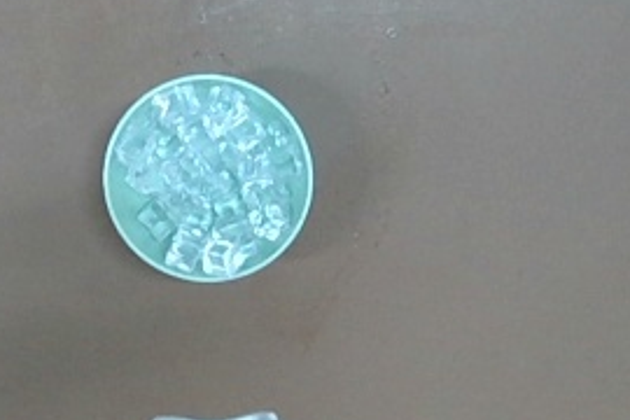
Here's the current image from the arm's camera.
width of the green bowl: 13.5cm.
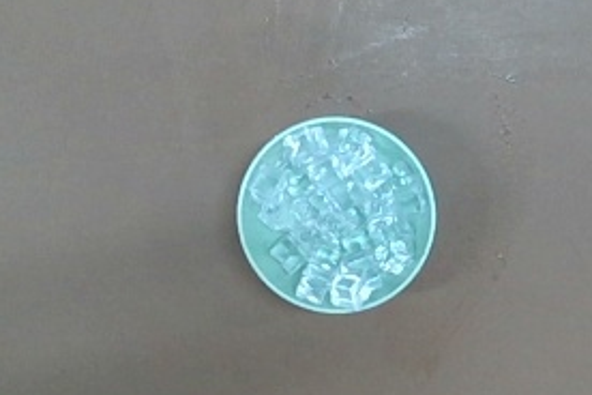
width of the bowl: 13.5cm.
